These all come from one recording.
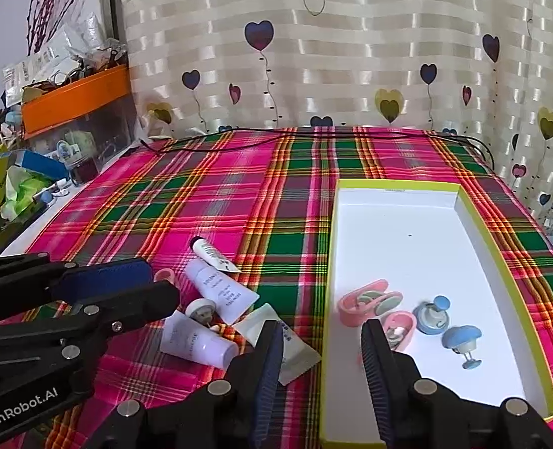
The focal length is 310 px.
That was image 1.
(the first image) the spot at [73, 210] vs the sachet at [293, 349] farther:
the spot at [73, 210]
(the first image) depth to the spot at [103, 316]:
108mm
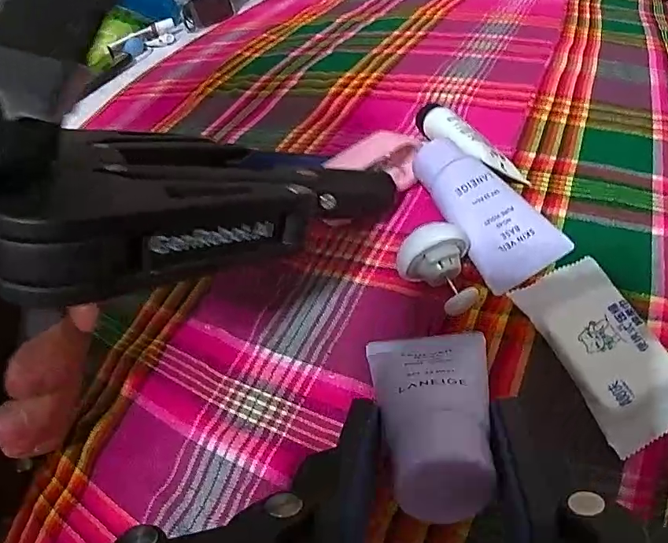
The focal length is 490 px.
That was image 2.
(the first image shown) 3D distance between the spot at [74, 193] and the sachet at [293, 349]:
567mm
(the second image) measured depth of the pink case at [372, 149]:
205mm
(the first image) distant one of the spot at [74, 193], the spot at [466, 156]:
the spot at [74, 193]
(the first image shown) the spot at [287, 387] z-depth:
191mm
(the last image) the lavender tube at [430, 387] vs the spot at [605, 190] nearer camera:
the lavender tube at [430, 387]
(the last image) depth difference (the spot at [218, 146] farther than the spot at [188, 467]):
43mm
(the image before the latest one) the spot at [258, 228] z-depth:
348mm
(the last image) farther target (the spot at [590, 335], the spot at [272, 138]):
the spot at [272, 138]
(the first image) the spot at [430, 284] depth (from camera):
243mm
